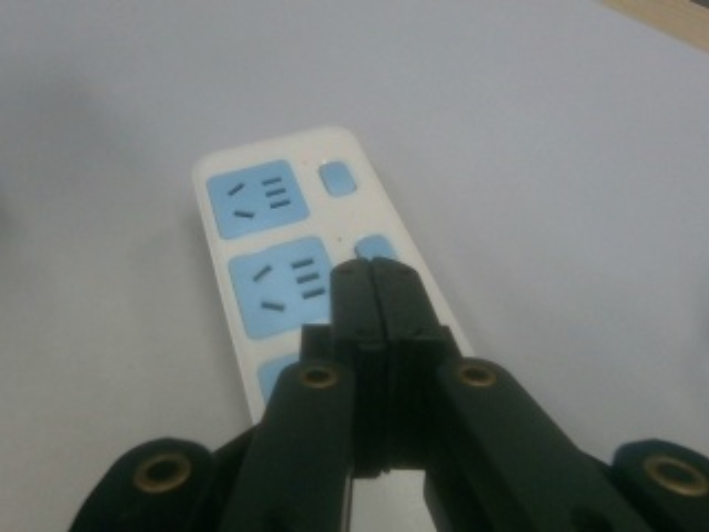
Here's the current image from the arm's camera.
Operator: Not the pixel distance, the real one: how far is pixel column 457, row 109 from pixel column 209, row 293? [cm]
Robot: roughly 16.3 centimeters
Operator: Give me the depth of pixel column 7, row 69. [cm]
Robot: roughly 26.9 centimeters
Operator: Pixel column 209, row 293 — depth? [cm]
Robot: roughly 19.4 centimeters
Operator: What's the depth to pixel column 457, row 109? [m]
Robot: roughly 0.262 meters
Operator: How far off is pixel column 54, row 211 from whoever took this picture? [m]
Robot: roughly 0.214 meters
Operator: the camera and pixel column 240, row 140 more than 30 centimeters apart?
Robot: nope
